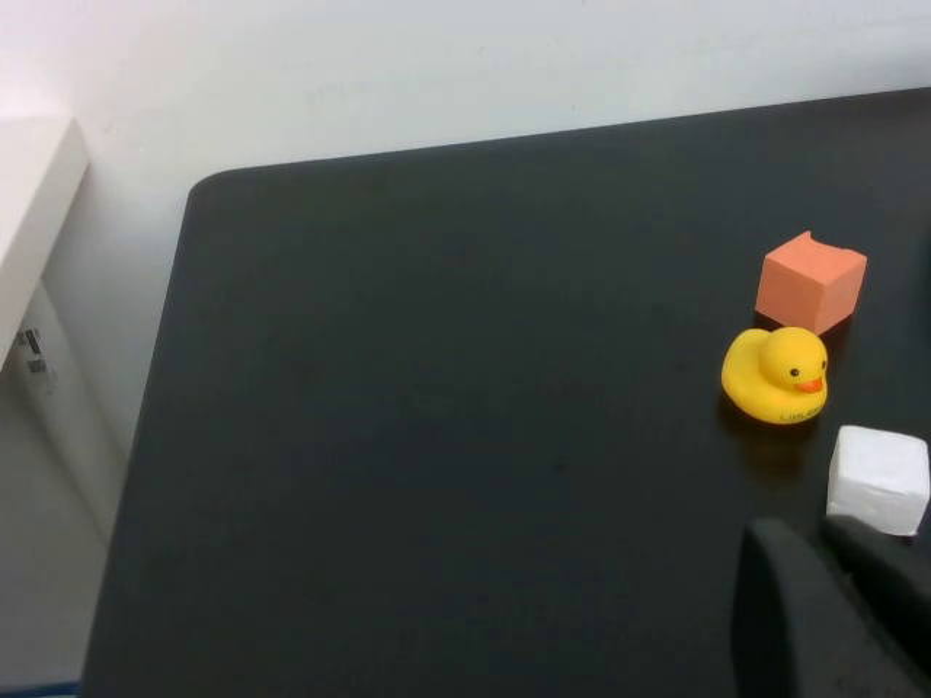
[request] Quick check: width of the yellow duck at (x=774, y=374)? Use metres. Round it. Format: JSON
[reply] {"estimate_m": 0.05}
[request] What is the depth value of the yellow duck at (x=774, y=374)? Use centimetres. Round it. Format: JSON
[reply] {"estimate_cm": 44}
